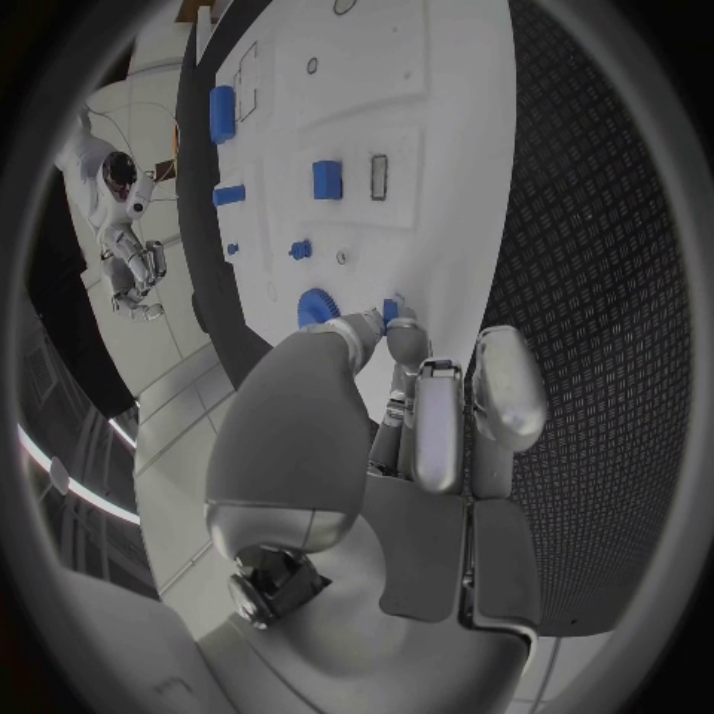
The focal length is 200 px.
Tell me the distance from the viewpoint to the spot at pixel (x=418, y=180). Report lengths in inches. about 3.9 in
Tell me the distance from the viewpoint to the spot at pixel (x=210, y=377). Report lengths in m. about 1.742 m
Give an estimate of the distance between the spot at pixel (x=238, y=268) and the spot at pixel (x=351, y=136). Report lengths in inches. about 10.8 in
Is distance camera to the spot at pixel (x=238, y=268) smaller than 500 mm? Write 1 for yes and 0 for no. 1
